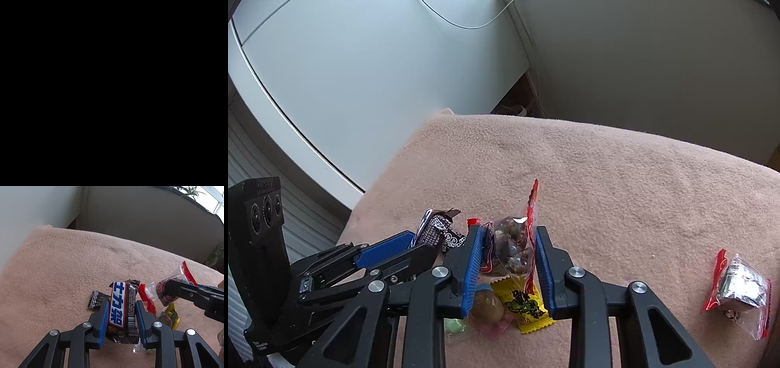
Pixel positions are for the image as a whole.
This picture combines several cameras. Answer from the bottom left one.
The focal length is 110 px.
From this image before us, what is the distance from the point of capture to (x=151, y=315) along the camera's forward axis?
0.292ft

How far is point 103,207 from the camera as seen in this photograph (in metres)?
0.561

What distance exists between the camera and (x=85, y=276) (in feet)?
0.580

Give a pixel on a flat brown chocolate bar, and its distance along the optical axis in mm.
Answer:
[121, 308], 110 mm

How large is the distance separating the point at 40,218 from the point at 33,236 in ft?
0.274

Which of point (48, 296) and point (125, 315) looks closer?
point (125, 315)

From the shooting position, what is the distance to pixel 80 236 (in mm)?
235

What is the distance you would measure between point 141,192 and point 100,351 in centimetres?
66.7

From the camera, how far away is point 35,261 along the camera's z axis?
0.576 ft

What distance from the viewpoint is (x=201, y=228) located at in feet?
1.782

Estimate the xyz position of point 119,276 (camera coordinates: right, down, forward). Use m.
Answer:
(0.012, 0.000, 0.190)

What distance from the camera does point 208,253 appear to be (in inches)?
27.69

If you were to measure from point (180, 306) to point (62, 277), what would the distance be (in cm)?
21.2

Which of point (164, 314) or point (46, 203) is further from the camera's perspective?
point (46, 203)

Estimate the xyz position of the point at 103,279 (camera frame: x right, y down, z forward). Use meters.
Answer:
(-0.015, 0.003, 0.182)

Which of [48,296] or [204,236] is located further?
[204,236]

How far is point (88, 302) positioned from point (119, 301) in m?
0.057

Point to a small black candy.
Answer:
(98,299)

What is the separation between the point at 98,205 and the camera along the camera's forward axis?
55.1 cm
